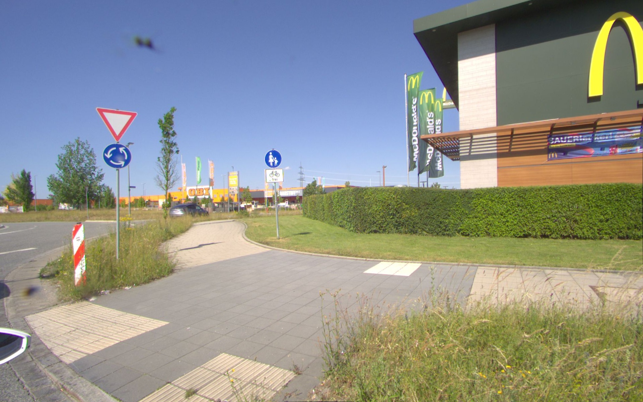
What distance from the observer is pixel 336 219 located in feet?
51.6

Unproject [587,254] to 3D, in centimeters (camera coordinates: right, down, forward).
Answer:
(564, 96, 697)

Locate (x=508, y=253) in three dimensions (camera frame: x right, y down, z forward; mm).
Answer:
(4237, 1013, 7468)

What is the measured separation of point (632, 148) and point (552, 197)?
7018 mm

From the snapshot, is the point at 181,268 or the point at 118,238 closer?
the point at 181,268

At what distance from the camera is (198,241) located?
1150 cm

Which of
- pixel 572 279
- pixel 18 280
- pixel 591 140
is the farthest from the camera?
pixel 591 140

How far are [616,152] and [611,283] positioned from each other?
11.1 meters

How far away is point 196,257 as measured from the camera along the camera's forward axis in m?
8.43

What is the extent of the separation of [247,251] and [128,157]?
3725mm

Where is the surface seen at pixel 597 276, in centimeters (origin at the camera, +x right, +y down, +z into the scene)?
(454, 109, 541)

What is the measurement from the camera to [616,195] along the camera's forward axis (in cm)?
829

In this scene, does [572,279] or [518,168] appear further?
[518,168]

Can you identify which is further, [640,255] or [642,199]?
[642,199]

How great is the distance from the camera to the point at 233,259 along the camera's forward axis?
8.04 m

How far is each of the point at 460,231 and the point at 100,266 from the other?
955 centimetres

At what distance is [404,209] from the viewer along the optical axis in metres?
11.3

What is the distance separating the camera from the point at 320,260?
766 centimetres

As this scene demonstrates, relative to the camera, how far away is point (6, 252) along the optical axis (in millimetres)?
9390

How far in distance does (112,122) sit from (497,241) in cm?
1041

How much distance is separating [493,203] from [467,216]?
0.80 meters

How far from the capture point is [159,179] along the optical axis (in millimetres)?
18067

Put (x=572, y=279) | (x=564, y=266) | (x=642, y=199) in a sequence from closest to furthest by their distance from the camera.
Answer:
(x=572, y=279), (x=564, y=266), (x=642, y=199)
